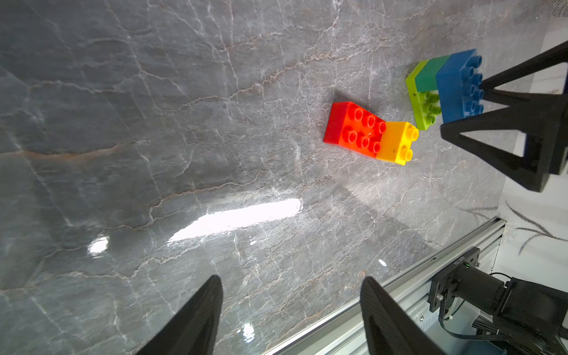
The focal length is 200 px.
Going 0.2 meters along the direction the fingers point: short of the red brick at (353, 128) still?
no

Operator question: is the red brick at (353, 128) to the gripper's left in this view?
no

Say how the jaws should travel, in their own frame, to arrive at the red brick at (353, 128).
right: 0.051 meters / up: 0.048 meters / forward: 0.093 meters

